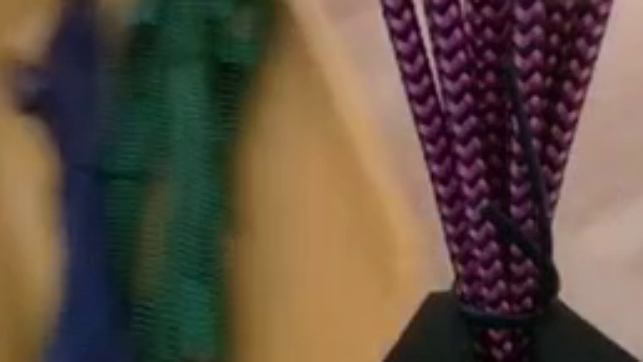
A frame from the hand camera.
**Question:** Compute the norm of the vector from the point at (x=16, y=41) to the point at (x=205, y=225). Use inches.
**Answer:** About 4.6 inches.

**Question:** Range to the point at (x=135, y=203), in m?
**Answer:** The depth is 0.298 meters.

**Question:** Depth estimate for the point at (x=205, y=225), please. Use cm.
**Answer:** The depth is 28.7 centimeters.

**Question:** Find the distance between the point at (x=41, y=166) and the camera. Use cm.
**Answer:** About 31.9 centimeters.

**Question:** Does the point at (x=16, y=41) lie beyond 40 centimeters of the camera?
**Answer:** nope

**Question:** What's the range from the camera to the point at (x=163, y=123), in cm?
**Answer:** The camera is 30.3 centimeters from the point at (x=163, y=123).

